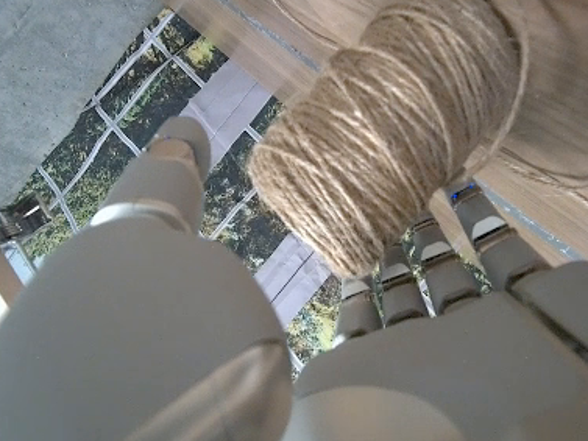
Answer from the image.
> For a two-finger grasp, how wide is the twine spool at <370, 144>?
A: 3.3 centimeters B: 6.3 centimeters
B
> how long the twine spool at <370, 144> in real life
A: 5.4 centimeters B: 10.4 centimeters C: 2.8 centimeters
B
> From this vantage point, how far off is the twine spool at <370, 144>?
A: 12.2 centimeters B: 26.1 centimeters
A
